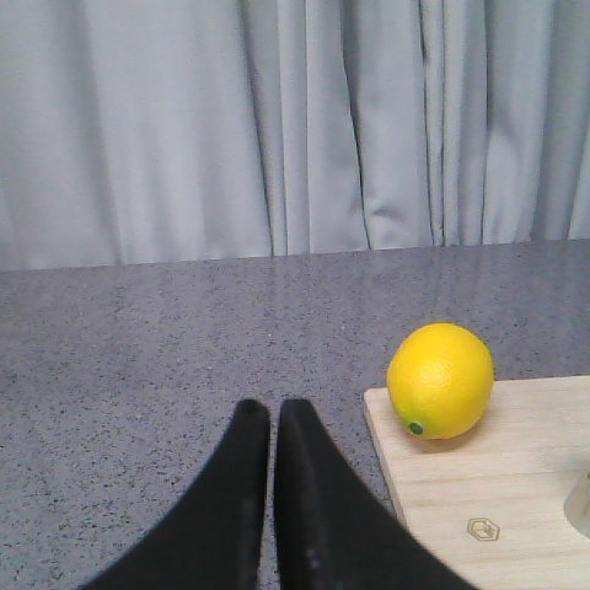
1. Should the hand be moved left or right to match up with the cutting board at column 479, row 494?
right
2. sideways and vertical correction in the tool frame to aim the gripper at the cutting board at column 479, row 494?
12.4 cm to the right, 17.8 cm down
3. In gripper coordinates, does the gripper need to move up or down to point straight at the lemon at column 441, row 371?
down
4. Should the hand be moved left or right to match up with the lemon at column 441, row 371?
right
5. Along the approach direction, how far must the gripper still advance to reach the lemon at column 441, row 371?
23.6 cm
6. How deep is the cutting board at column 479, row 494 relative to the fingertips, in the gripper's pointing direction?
19.2 cm
